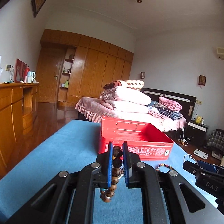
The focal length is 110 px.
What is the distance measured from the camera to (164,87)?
2757 mm

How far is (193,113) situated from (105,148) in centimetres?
259.8

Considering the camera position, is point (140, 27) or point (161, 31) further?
point (140, 27)

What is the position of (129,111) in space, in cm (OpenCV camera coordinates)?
(22.1, -1.1, 137.2)

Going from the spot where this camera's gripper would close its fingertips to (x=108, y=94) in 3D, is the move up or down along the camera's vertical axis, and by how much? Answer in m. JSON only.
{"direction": "up", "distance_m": 0.285}

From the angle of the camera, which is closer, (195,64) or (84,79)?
(195,64)

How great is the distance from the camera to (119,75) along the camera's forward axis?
389.6cm

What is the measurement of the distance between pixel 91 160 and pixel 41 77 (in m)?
3.919

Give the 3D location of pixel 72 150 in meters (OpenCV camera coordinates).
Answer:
(-0.123, 0.114, 0.293)

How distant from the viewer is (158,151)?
29.4 centimetres

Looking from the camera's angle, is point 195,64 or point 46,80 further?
point 46,80

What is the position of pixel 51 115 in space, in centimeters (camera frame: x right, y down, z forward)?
(-142.2, 6.2, 220.4)

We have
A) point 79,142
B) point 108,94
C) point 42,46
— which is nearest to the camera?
point 79,142

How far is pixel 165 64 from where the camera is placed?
8.927 feet

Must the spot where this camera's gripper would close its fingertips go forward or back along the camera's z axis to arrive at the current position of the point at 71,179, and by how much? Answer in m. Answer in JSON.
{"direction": "back", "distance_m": 0.068}

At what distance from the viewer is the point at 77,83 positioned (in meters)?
3.237

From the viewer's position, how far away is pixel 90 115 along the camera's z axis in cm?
167.0

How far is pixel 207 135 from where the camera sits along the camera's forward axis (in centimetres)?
155.9

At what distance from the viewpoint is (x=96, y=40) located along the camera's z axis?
3091 millimetres

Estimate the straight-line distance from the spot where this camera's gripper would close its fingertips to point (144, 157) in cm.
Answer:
21.3

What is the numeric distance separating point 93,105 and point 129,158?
162.5cm

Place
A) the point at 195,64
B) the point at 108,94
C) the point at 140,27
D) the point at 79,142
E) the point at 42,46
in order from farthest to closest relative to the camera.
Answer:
the point at 140,27 > the point at 42,46 > the point at 195,64 > the point at 108,94 > the point at 79,142

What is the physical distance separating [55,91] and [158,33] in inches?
170.13

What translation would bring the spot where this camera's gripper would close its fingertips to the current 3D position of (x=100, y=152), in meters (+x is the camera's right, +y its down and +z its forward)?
(-0.039, 0.072, 0.156)

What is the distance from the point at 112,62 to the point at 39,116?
2999 mm

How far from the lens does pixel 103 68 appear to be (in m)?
3.541

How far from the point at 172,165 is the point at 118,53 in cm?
415.1
